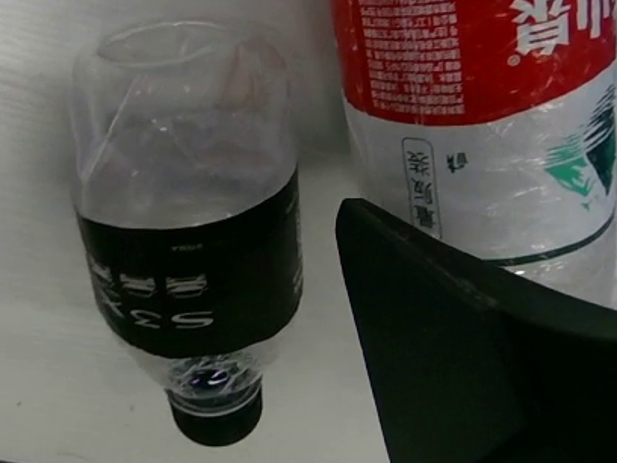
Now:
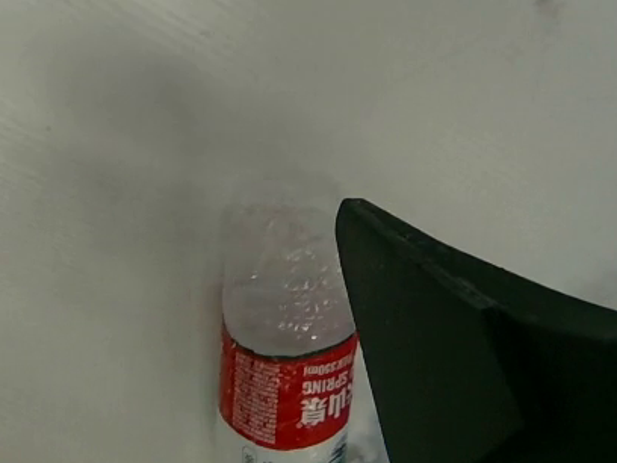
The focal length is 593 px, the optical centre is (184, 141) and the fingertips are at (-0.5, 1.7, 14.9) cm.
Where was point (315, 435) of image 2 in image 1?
[552, 76]
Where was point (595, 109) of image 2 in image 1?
out of view
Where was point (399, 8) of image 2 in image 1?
out of view
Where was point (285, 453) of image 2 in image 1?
[490, 127]
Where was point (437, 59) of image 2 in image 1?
out of view
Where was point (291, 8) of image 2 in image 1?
out of view
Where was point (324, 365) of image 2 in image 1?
out of view
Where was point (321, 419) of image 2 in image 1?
[562, 40]
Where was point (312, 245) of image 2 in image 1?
out of view
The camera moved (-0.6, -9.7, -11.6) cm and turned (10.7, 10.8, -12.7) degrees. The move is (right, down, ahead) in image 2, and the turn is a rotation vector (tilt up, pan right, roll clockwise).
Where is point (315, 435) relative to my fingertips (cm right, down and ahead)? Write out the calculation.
In image 1: (552, 76)
Lens distortion: small
Without the rotation = (552, 76) rotated by (-10.7, -10.8, 12.7) degrees = (408, 251)
Parallax in y = 251 − 435 = -184 px
Pixels from centre = 251 − 141 = 110 px
Depth = (focal length × move down − pixels from centre × move ahead) / parallax = (593 × (-9.7) − 110 × (-11.6)) / (-184) = (-5752.1 − (-1276)) / (-184) = -4476.1 / (-184) = 24.3 cm
Right of the camera ≈ 5.4 cm
Down from the camera ≈ 12.2 cm
From the fingertips = (right, down, depth) − fingertips = (5.4, 12.2, 24.3) − (-0.5, 1.7, 14.9) = (5.9, 10.5, 9.4) cm
Between the fingers? no
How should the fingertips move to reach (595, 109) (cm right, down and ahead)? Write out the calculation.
In image 1: out of view, so can't triangulate
Depth by eye ≈ 28.6 cm
Right of the camera ≈ 20.1 cm
Down from the camera ≈ -1.5 cm
From the fingertips = (right, down, depth) − fingertips = (20.1, -1.5, 28.6) − (-0.5, 1.7, 14.9) = (20.6, -3.2, 13.7) cm
Between the fingers? no
